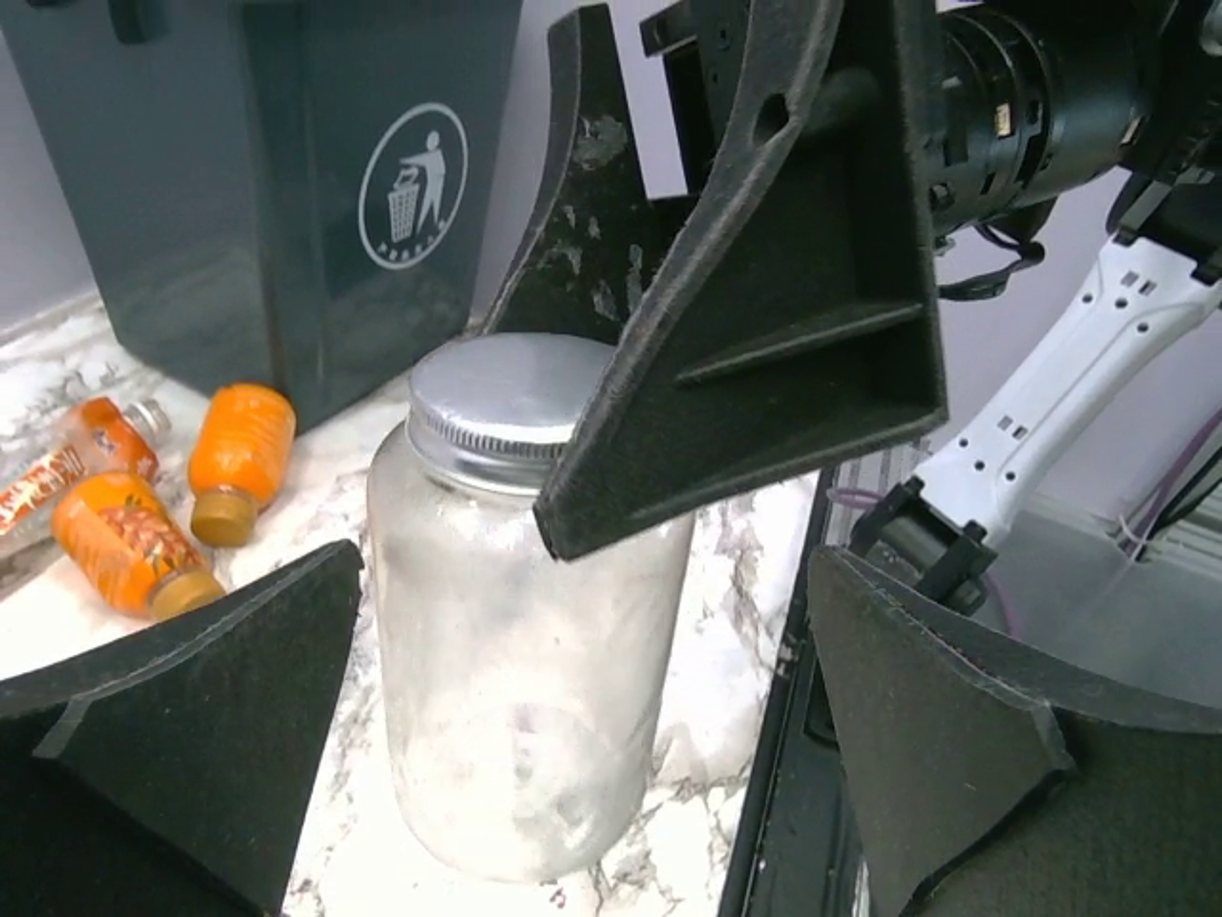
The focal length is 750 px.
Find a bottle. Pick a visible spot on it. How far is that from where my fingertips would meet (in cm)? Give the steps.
Where the fingertips would meet: at (583, 563), depth: about 14.9 cm
Bottle: at (239, 459), depth: about 52.4 cm
Forward = object depth - fingertip depth = 52.4 - 14.9 = 37.5 cm
Right of the fingertips: about -25.9 cm
Down from the fingertips: about -2.5 cm
Straight-line distance = sqrt(forward^2 + right^2 + down^2) = sqrt(37.5^2 + (-25.9)^2 + (-2.5)^2) = 45.6 cm
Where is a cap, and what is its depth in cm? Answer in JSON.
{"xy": [184, 593], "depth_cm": 44.7}
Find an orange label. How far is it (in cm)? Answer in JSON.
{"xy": [111, 524], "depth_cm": 45.2}
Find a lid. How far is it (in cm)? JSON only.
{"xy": [499, 400], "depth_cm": 14.8}
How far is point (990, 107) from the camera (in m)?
0.175
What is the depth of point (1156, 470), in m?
0.713
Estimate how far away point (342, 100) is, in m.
0.475
